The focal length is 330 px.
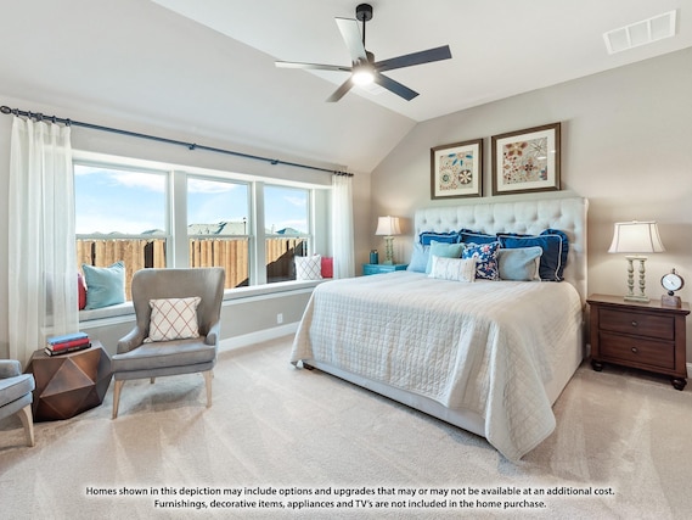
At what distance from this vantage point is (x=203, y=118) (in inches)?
131

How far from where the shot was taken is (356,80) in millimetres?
2429

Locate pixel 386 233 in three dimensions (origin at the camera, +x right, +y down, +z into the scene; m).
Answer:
(0.58, -0.38, 4.76)

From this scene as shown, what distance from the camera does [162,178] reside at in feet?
12.0

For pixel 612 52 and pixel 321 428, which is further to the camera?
pixel 612 52

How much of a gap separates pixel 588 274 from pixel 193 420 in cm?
377

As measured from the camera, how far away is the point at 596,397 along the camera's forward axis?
2500 millimetres

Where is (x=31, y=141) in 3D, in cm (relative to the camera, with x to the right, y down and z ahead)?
(-235, -88, 252)

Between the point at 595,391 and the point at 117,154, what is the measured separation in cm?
447

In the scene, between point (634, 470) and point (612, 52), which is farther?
point (612, 52)

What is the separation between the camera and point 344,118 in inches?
162

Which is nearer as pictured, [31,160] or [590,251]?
[31,160]

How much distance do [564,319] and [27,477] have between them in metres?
3.55

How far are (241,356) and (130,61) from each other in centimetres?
276

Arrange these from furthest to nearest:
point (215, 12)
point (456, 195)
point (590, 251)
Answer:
point (456, 195), point (590, 251), point (215, 12)

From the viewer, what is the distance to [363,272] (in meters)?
5.20

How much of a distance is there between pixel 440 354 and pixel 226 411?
1.55 m

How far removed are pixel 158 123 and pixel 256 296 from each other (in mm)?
2049

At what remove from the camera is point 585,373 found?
2966 millimetres

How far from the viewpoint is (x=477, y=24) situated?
2.53m

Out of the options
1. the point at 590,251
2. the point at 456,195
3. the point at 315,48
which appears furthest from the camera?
the point at 456,195

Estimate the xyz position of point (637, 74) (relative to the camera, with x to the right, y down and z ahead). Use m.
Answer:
(2.73, -1.73, 3.08)

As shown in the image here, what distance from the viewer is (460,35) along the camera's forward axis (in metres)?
2.67
